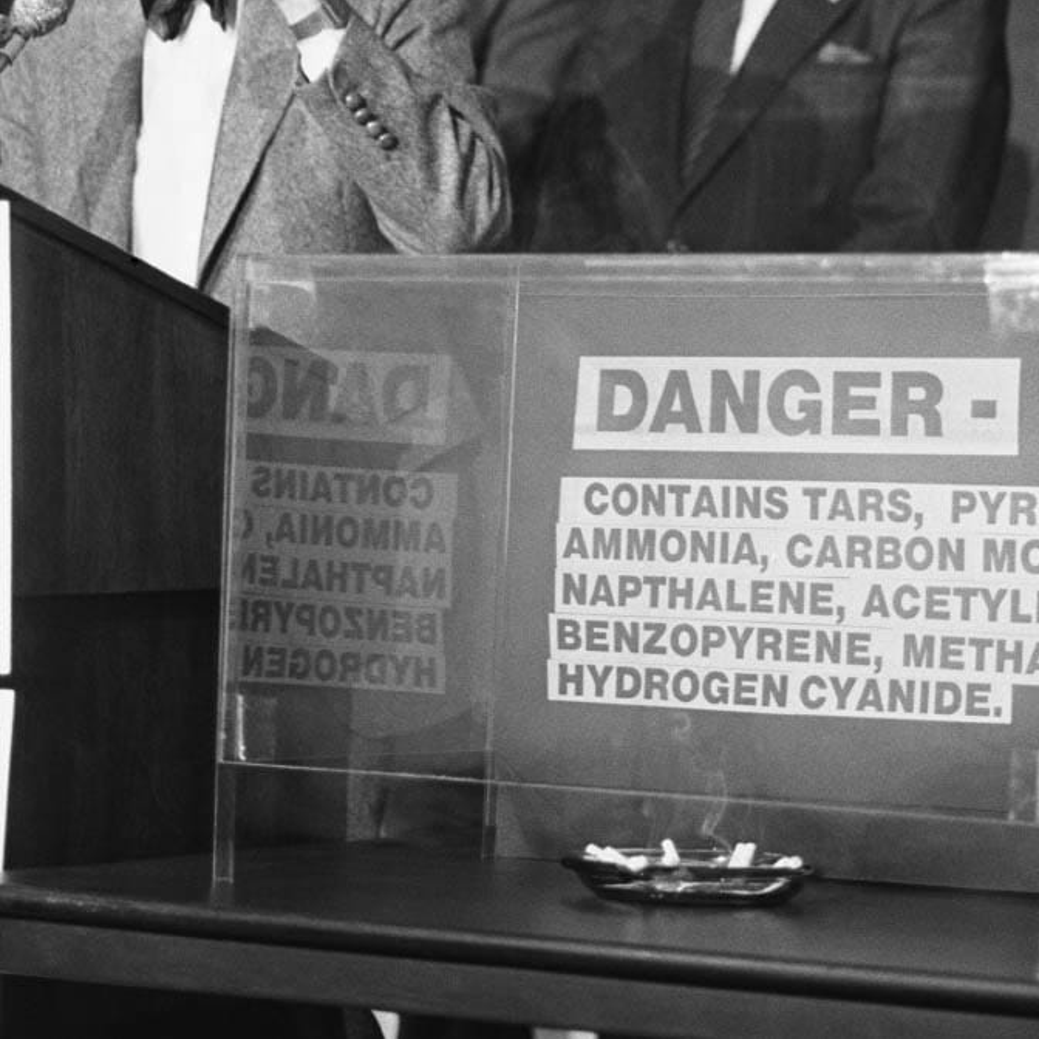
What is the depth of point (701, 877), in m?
3.404
